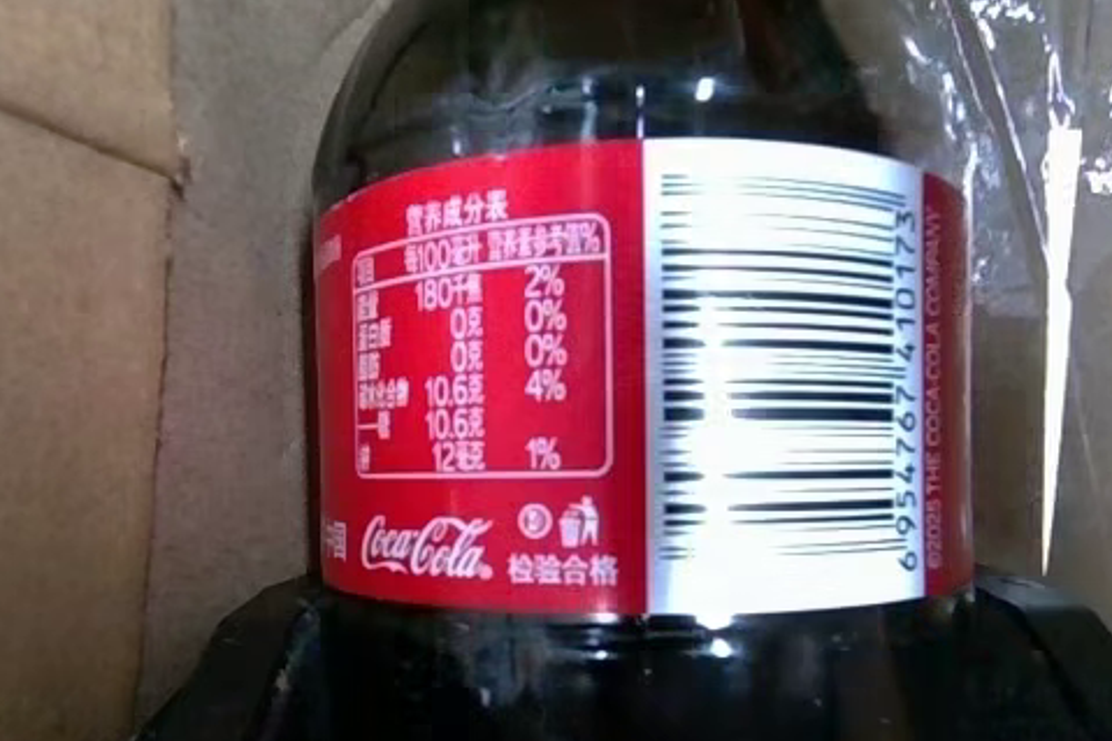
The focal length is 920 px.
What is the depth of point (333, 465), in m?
0.077
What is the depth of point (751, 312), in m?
0.063
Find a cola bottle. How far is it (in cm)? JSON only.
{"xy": [637, 375], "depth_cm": 6.3}
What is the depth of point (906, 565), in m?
0.069
